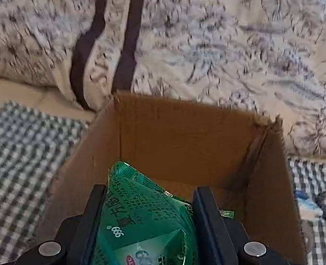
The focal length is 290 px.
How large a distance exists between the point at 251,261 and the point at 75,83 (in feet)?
1.667

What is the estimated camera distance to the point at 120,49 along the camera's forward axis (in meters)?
0.648

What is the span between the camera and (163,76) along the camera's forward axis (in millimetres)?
563

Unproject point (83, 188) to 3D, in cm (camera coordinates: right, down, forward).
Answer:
(-8.7, 6.1, 31.2)

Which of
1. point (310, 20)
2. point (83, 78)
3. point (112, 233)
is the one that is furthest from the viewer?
point (310, 20)

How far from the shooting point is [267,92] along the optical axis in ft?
1.793

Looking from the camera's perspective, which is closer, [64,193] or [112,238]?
[112,238]

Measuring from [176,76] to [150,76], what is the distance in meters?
0.054

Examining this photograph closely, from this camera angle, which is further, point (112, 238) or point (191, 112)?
point (191, 112)

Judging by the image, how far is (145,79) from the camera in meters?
0.535

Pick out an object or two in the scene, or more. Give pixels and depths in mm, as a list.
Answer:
- green snack packet (147, 245): 90 mm
- floral duvet (209, 41): 668 mm
- grey checked cloth (9, 174): 421 mm
- open cardboard box (274, 174): 331 mm

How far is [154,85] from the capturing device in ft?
1.736

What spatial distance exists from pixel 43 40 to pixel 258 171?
0.446m

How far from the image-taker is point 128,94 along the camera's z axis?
38.1 centimetres

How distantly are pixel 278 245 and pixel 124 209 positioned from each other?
23.2 centimetres

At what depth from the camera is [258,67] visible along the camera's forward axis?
60.2 cm

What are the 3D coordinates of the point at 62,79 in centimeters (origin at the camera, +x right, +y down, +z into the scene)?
(-19.1, -10.1, 53.0)

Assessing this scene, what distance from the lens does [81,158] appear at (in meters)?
0.300
